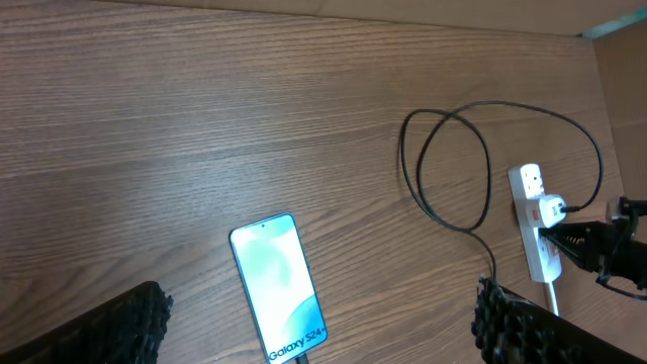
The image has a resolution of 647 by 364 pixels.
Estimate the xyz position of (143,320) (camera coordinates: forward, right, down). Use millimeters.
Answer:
(85, -47, 36)

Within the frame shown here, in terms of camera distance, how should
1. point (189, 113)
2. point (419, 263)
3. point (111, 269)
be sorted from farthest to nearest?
point (419, 263) → point (189, 113) → point (111, 269)

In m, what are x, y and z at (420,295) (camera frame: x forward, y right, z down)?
(0.467, 0.136, 0.161)

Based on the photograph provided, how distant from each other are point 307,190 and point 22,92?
0.290m

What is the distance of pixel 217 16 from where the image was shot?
38.0 centimetres

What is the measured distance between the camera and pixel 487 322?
0.092 m

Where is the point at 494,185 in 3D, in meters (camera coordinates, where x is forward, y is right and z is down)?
(0.564, 0.294, 0.005)

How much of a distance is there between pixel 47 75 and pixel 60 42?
1.36 inches

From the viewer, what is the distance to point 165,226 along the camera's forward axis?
1.089 ft

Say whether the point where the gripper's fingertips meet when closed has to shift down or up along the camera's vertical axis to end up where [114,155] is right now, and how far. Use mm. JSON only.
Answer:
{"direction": "up", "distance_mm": 60}

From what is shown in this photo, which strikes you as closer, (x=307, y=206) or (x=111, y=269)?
(x=111, y=269)

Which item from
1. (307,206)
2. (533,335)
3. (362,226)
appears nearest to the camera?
(533,335)

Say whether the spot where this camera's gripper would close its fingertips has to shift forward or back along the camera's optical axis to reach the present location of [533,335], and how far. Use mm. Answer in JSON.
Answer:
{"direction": "back", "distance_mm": 23}

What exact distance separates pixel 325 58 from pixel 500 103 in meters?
0.360

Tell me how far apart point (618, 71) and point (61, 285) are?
42.82 inches

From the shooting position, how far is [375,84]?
0.472m

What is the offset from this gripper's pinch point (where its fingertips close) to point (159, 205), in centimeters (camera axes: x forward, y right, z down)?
(23.6, -16.6, -1.0)

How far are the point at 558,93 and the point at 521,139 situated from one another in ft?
0.601

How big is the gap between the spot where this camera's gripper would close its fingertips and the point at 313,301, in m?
0.309

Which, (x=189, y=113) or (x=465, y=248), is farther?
(x=465, y=248)

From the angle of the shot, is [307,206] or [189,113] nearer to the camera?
[189,113]

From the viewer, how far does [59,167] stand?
298mm

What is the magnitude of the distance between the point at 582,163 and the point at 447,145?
406 millimetres

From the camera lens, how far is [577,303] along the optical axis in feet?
2.100

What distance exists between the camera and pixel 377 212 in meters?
0.450

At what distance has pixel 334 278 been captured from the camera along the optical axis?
41.0cm

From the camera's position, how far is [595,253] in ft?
1.541
